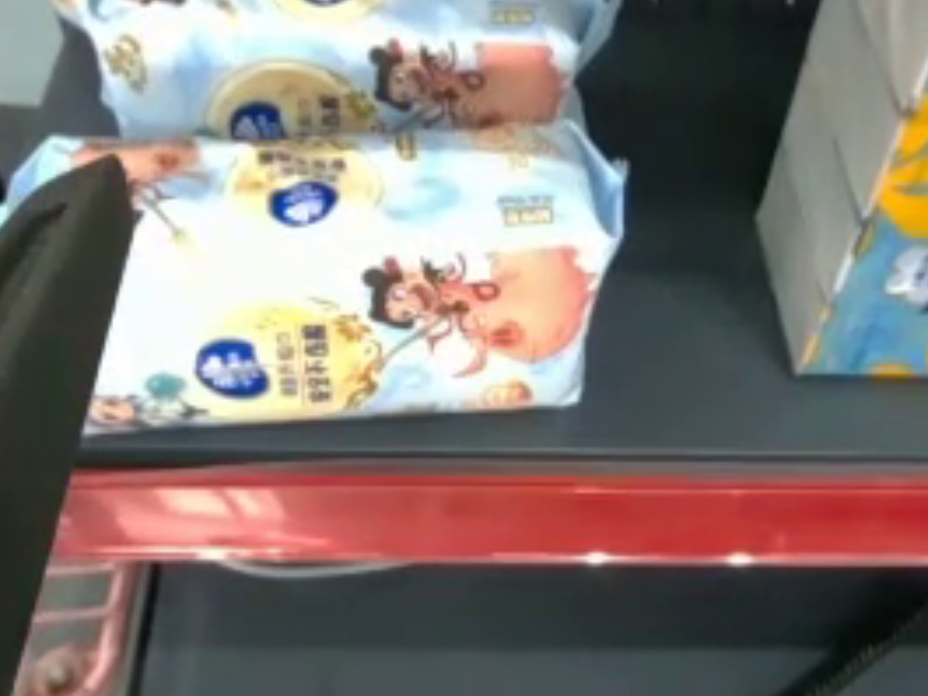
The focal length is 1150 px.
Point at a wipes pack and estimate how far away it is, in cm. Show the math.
Position in the image: (264, 43)
Opposite edges: (92, 34), (604, 34)
Span in pixels = 604 − 92 = 512 px
Physical span ≈ 22.1 cm
Distance from the camera = focal length × physical span / span in pixels = 1150 × 22.1 / 512 = 49.6 cm
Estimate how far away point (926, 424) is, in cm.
47.8
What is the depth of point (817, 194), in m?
0.46
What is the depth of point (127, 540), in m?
0.46
